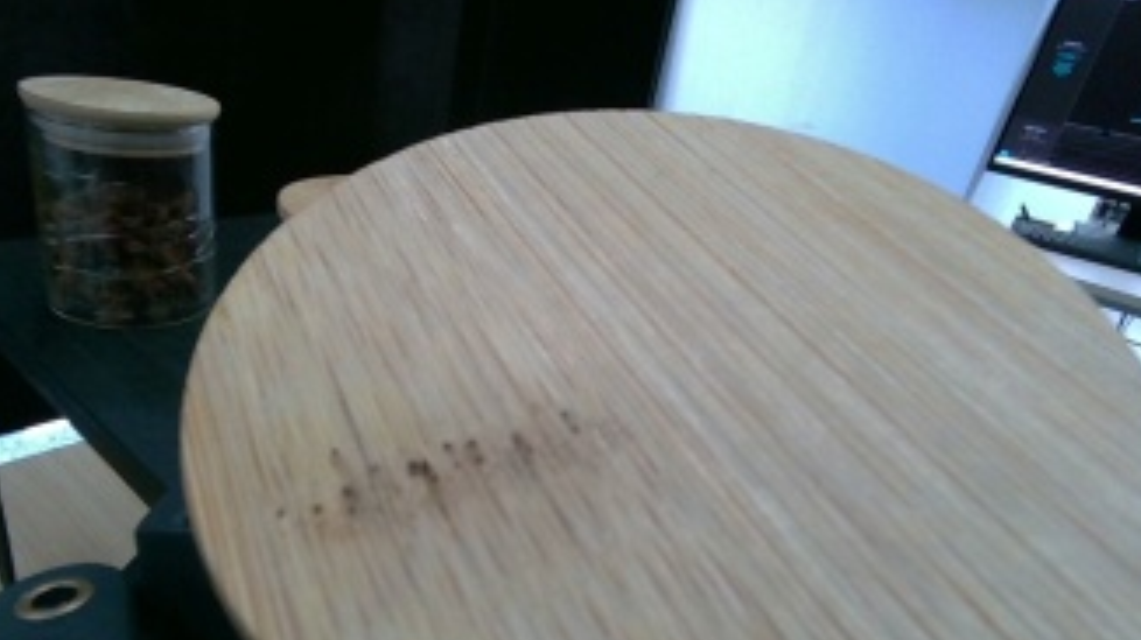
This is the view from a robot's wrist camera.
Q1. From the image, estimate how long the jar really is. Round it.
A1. 9 centimeters.

